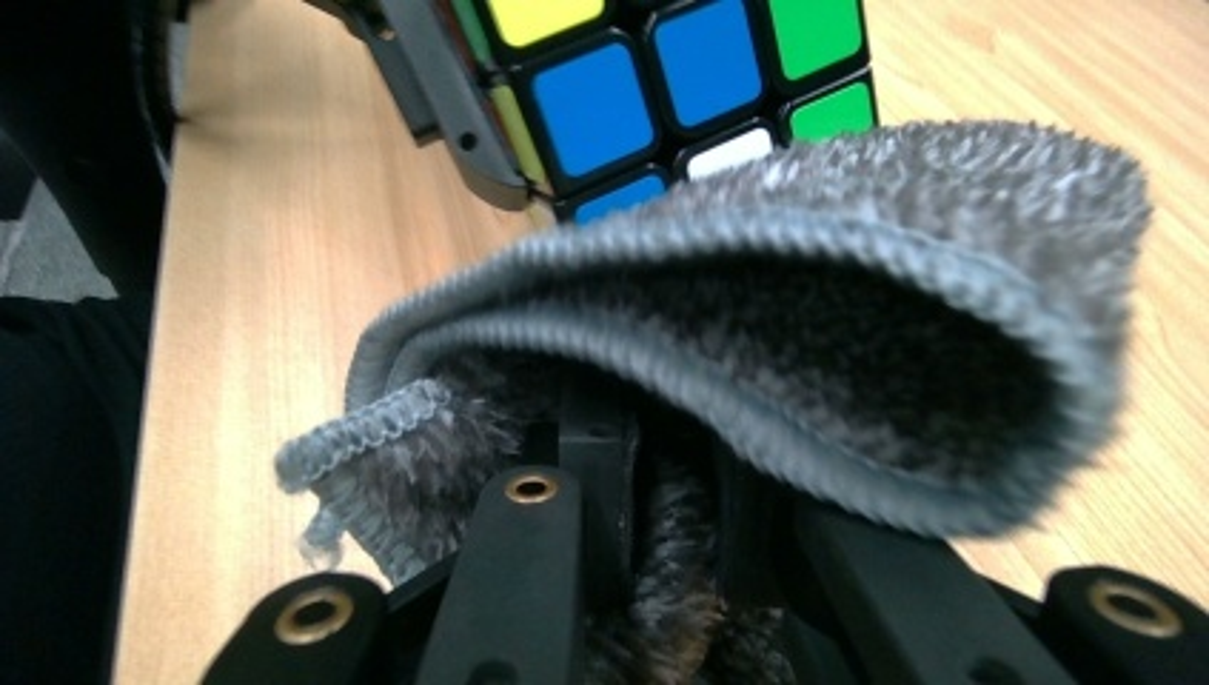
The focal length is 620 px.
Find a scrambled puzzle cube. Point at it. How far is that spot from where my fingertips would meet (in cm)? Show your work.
Where the fingertips would meet: pixel (652, 378), depth: about 11.2 cm
Scrambled puzzle cube: pixel (671, 78), depth: about 12.7 cm
Forward = object depth - fingertip depth = 12.7 - 11.2 = 1.5 cm
Right of the fingertips: about 0.5 cm
Down from the fingertips: about -6.0 cm
Total distance = sqrt(forward^2 + right^2 + down^2) = sqrt(1.5^2 + 0.5^2 + (-6.0)^2) = 6.2 cm
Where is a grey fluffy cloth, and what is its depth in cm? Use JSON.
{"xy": [796, 312], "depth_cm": 7.1}
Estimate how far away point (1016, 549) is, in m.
0.181
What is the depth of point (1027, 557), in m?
0.180
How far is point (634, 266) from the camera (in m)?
0.077
